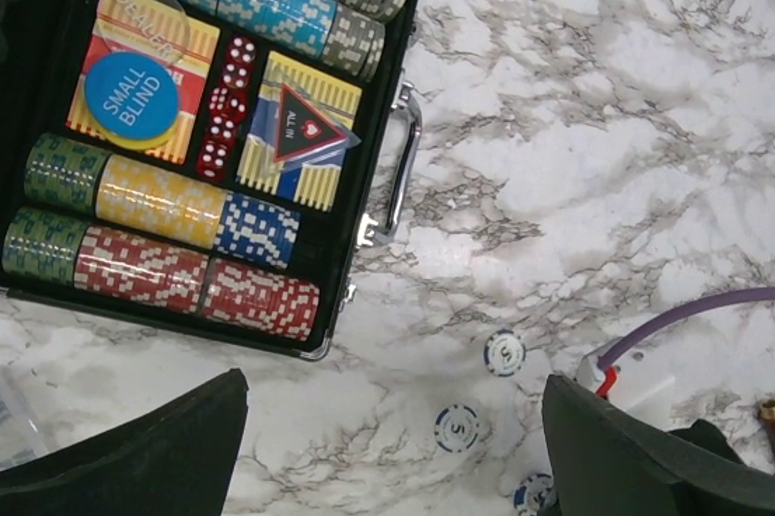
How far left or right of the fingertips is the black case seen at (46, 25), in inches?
Roughly 7.9 inches to the left for the black case seen at (46, 25).
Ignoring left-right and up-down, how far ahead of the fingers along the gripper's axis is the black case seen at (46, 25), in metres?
Something like 0.238 metres.
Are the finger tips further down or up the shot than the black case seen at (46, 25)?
In the shot, the finger tips appear further down.
